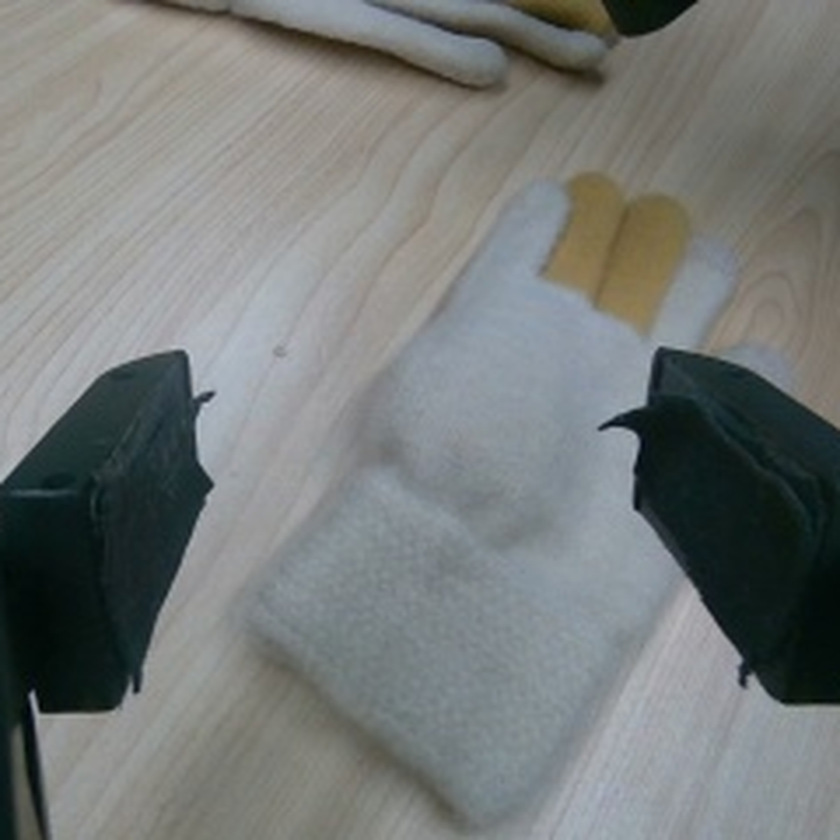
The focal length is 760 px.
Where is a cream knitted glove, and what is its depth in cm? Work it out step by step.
Pixel: (470, 582)
Endpoints: (365, 407), (663, 603)
Apparent span = sqrt((663 - 365)^2 + (603 - 407)^2) = 357 px
True span: about 9.2 cm
Depth = focal length * true span / apparent span = 760 * 9.2 / 357 = 19.6 cm
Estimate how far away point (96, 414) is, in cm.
8.9
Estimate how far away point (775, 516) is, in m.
0.077
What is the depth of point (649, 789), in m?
0.174
